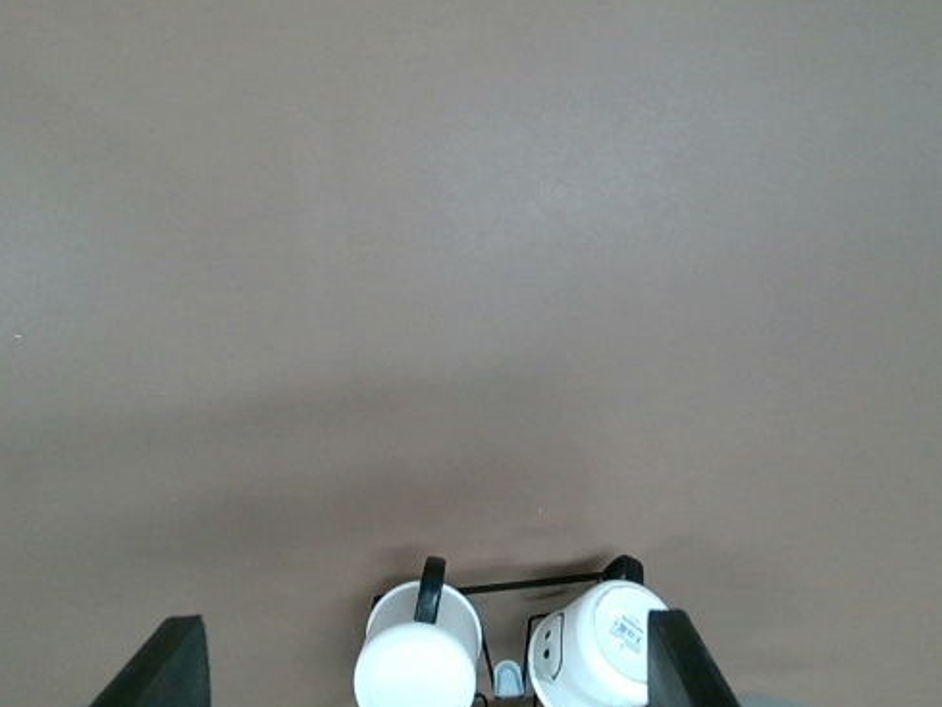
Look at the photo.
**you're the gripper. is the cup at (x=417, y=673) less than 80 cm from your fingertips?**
yes

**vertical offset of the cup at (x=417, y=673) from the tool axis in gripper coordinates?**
down: 20.2 cm

